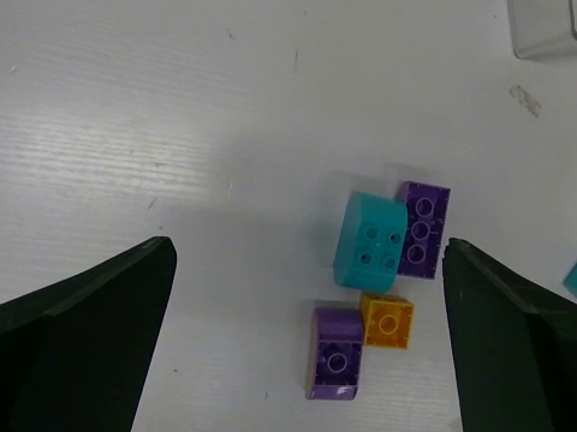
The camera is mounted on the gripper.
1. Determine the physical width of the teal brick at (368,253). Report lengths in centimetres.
4.0cm.
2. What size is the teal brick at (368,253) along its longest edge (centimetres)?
5.9cm.
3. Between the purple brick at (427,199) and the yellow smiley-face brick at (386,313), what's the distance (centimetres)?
8.1cm.
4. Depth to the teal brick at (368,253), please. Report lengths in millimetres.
289mm.
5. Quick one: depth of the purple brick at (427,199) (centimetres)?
31.6cm.
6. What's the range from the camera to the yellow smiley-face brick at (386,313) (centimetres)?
31.6cm.
